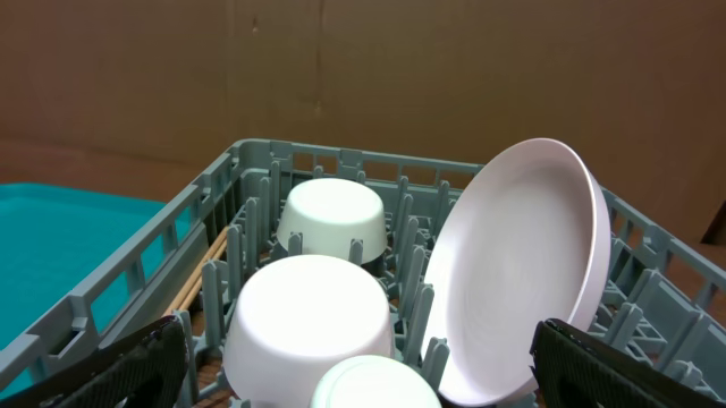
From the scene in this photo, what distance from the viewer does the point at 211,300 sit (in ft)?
0.887

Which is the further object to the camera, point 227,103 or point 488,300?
point 227,103

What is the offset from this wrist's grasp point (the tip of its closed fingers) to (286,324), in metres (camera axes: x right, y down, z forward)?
(-0.043, 0.037, 0.121)

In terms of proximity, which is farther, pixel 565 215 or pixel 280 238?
pixel 280 238

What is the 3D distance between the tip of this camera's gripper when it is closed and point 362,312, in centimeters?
14.2

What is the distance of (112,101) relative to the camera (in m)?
0.615

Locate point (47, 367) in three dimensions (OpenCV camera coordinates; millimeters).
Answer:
(-162, 86, 188)

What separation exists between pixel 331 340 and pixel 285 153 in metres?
0.325

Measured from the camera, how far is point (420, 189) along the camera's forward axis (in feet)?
1.619

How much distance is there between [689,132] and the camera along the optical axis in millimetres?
526

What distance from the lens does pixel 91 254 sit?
0.395 metres

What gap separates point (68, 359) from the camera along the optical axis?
201 millimetres

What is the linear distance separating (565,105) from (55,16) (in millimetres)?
790

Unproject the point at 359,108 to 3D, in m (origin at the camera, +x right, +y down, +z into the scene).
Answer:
(-0.001, -0.146, 0.569)

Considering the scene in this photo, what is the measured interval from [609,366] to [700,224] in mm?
710

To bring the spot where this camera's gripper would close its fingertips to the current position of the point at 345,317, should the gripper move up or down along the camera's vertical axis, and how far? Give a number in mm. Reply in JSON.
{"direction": "down", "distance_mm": 36}

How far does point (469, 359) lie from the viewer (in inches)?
10.31

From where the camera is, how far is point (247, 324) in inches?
8.48

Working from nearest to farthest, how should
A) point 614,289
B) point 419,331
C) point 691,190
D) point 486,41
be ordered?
point 419,331, point 614,289, point 486,41, point 691,190

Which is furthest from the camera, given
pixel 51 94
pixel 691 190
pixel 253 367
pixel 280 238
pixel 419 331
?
pixel 51 94

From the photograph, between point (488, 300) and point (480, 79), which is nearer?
point (488, 300)

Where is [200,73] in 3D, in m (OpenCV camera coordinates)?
(-0.251, -0.204, 0.577)

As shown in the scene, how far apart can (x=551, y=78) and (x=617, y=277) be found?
0.923ft

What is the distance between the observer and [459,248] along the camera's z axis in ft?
1.078

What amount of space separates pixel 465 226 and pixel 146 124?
0.567 metres

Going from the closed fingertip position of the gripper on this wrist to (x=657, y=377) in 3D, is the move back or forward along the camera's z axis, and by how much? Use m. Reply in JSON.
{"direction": "back", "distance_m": 0.032}

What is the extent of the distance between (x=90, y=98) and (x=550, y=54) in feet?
2.398
